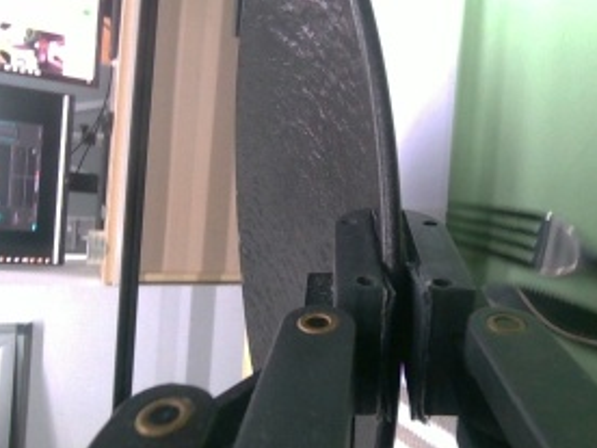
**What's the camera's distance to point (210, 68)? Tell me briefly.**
Judging by eye, point (210, 68) is 5.0 feet from the camera.

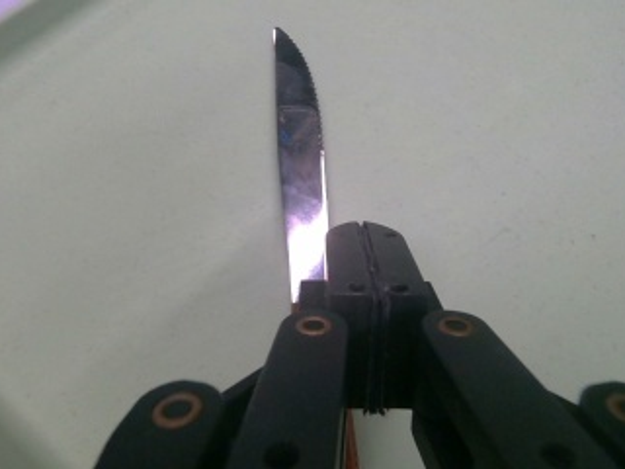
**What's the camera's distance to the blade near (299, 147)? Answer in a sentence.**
Judging by eye, the blade near (299, 147) is 0.5 feet from the camera.

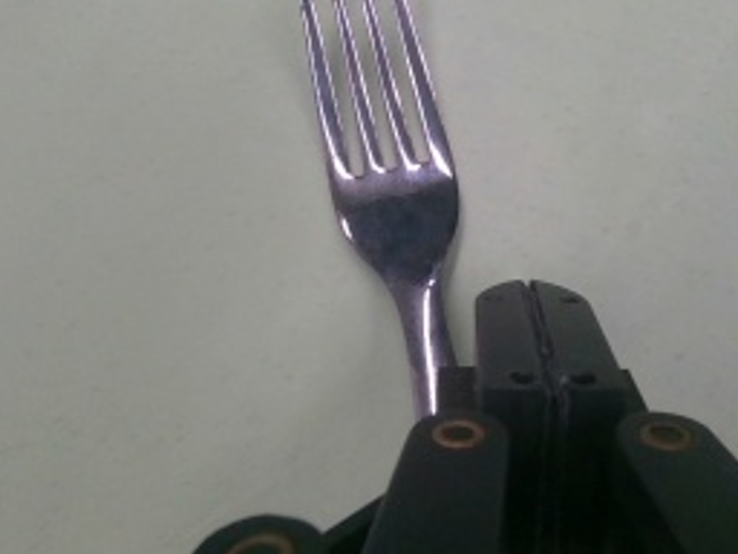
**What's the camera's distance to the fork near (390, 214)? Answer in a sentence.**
Judging by eye, the fork near (390, 214) is 0.4 feet from the camera.

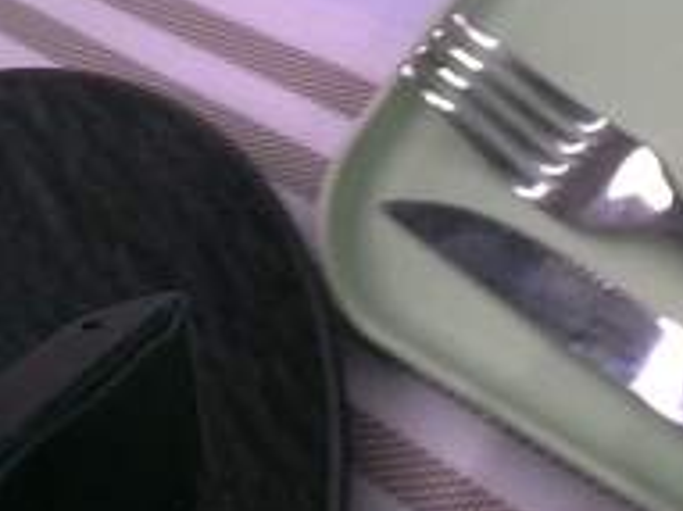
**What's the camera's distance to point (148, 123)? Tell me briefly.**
Judging by eye, point (148, 123) is 0.6 feet from the camera.

